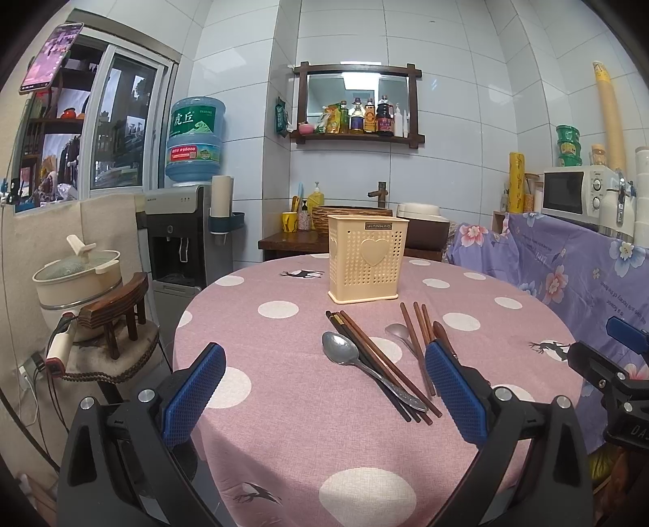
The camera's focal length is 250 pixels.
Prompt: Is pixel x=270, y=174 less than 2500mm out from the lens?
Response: yes

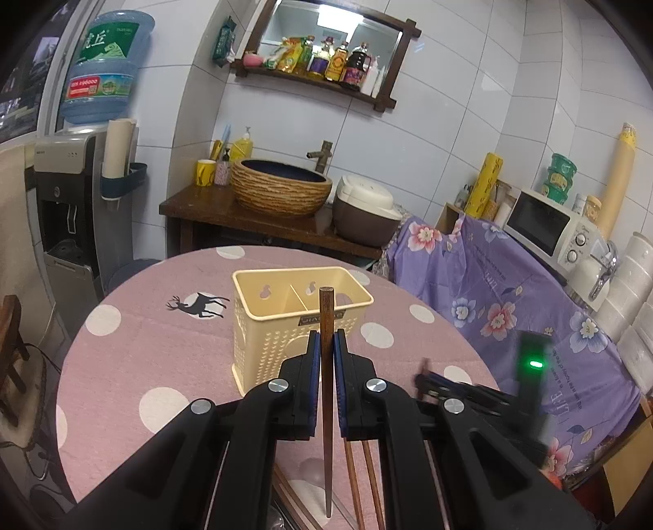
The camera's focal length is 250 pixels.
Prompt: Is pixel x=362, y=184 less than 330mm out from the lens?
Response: no

